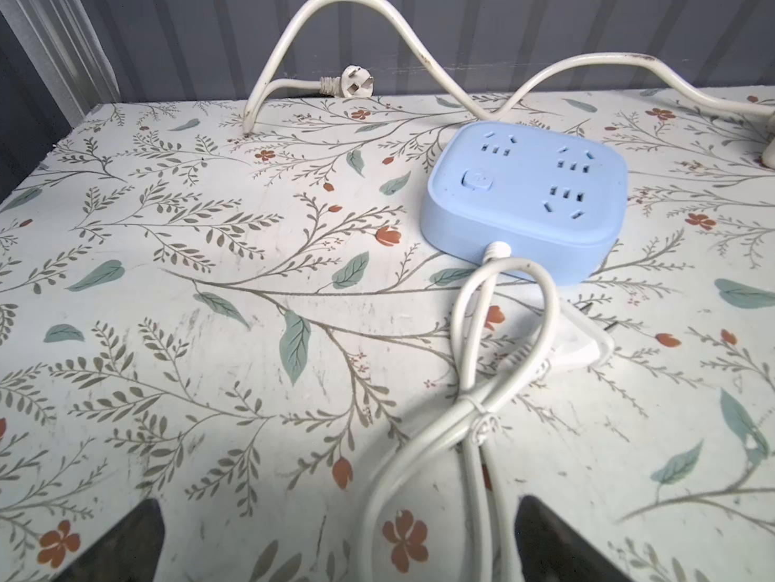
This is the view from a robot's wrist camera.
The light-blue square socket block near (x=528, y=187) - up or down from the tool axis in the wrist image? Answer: Up.
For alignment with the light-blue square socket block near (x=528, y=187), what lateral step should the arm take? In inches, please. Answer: 4.1 inches to the right.
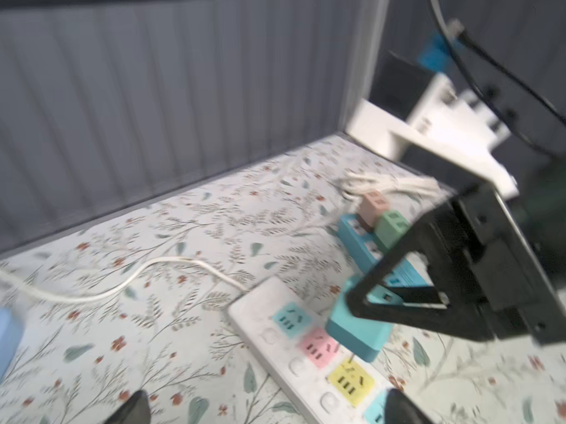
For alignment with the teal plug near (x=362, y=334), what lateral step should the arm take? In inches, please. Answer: 2.7 inches to the right.
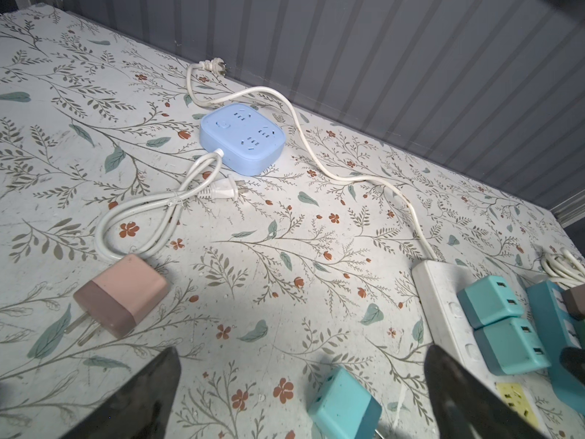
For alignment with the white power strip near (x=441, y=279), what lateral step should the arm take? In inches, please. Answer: 6.9 inches to the right.
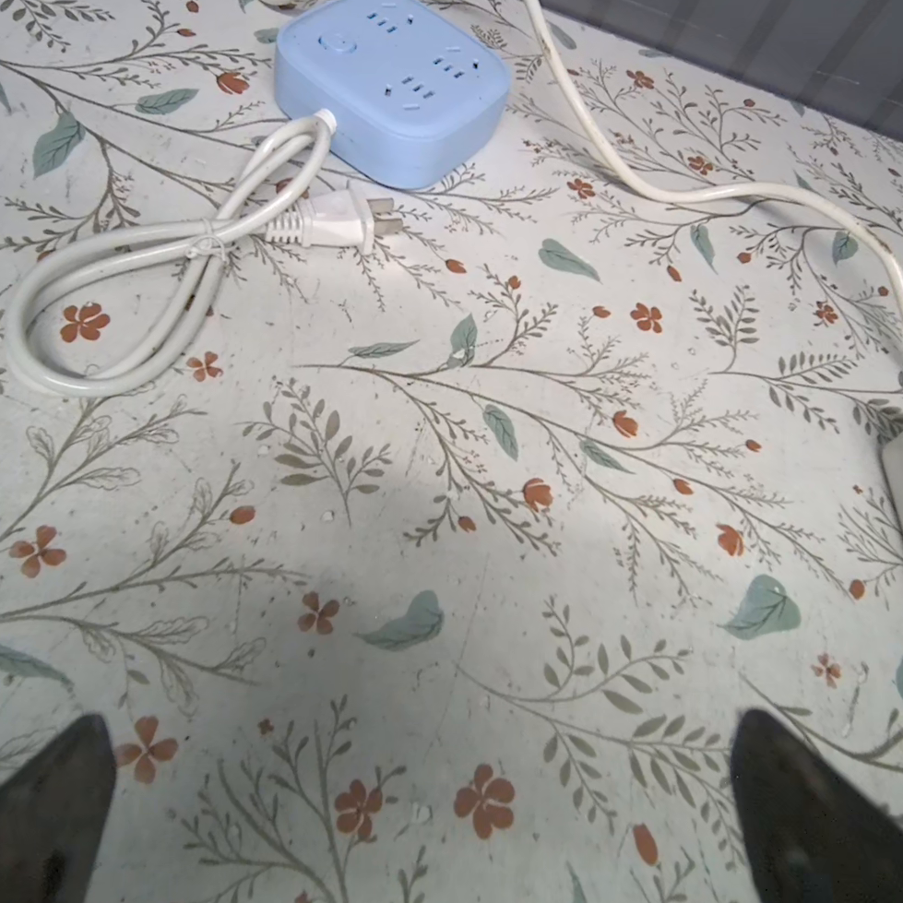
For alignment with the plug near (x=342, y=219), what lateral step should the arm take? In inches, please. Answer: 1.1 inches to the left.
